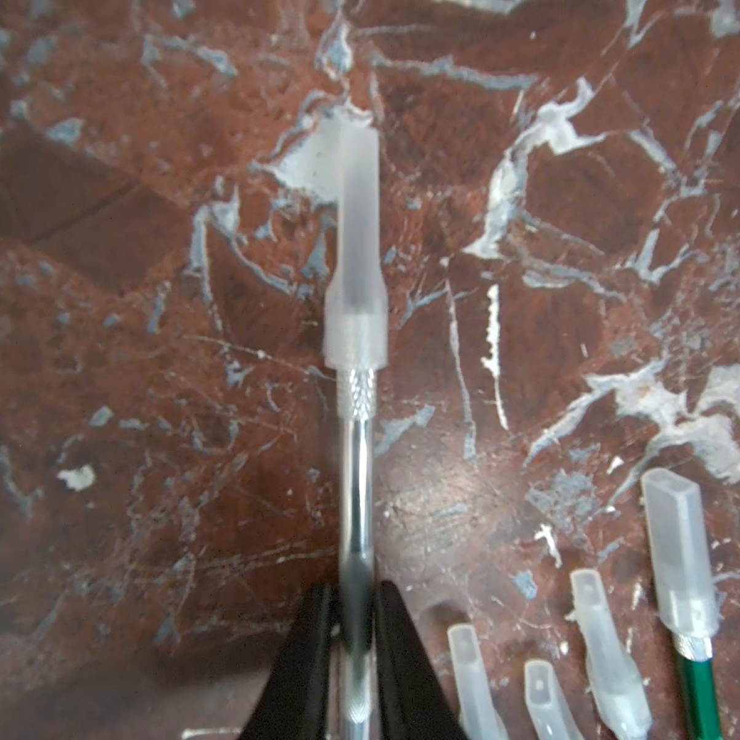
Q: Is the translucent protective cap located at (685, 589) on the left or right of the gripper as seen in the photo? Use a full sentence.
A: Aligning the TCP with the translucent protective cap located at (685, 589) requires a shift to the right.
